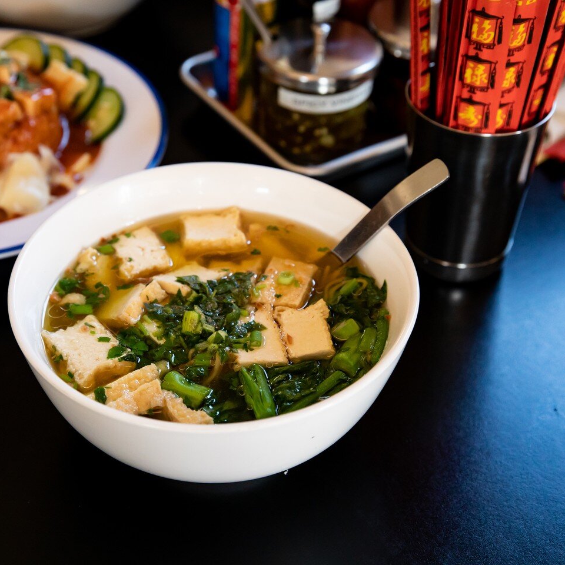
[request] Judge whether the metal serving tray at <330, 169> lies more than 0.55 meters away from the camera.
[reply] yes
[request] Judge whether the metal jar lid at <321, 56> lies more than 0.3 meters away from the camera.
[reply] yes
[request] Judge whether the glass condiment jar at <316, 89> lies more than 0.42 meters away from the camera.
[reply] yes
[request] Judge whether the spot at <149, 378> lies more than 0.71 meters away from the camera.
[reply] no
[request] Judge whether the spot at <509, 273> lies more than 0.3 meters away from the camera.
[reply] yes
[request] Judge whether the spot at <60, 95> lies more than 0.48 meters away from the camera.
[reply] yes
